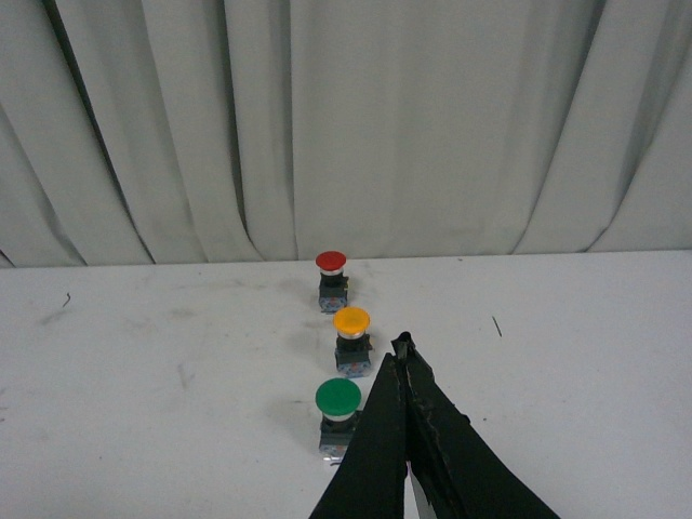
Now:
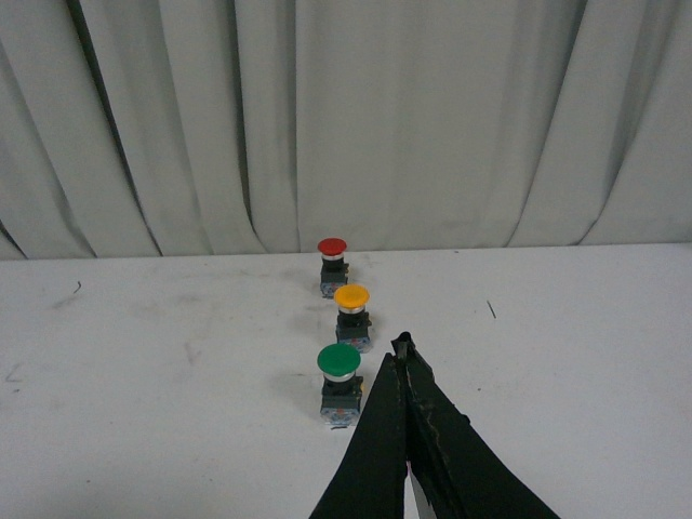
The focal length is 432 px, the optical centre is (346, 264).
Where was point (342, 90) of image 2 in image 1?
[341, 94]
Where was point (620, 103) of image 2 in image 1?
[637, 107]
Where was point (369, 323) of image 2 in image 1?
[369, 347]
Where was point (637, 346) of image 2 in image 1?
[649, 368]
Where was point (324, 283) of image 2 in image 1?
[323, 298]
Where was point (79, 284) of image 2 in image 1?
[68, 296]
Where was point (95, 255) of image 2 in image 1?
[85, 263]
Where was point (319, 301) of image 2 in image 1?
[318, 316]
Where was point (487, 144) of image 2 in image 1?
[494, 150]
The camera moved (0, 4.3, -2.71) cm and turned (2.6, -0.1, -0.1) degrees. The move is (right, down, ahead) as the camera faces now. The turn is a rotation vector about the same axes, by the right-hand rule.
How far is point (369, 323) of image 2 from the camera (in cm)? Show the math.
Match in image 1: (369, 347)
Lens distortion: small
Corrected for the turn = (369, 347) rotated by (-2.6, 0.1, 0.1) degrees = (370, 368)
Shift in y = 368 − 323 = 45 px
Pixels from centre = 368 − 264 = 104 px
Depth = (focal length × move down − pixels from centre × move ahead) / shift = (432 × 4.3 − 104 × (-2.71)) / 45 = (1857.6 − (-281.84)) / 45 = 2139.44 / 45 = 47.5 cm
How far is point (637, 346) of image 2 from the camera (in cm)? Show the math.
Match in image 1: (649, 368)
Lens distortion: small
Corrected for the turn = (649, 368) rotated by (-2.6, 0.1, 0.1) degrees = (654, 390)
Shift in y = 390 − 346 = 44 px
Pixels from centre = 390 − 264 = 126 px
Depth = (focal length × move down − pixels from centre × move ahead) / shift = (432 × 4.3 − 126 × (-2.71)) / 44 = (1857.6 − (-341.46)) / 44 = 2199.06 / 44 = 50.0 cm
